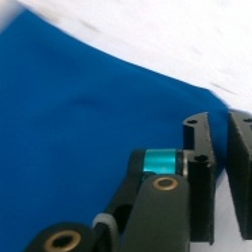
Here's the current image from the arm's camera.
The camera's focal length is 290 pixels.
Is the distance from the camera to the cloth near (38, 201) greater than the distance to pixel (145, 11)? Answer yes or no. No.
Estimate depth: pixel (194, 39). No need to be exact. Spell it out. One hundred seventy-three millimetres.
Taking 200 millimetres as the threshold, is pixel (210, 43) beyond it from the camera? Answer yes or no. No.
